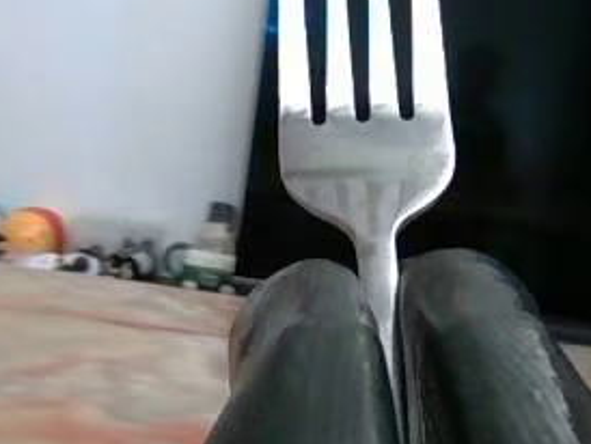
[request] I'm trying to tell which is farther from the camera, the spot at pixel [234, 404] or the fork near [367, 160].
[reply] the fork near [367, 160]
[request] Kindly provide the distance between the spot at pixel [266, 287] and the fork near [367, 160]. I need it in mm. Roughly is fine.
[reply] ~25 millimetres
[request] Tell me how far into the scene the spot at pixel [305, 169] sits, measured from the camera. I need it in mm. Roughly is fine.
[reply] ~116 millimetres
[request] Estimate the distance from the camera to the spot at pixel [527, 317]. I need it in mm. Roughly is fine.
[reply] ~81 millimetres
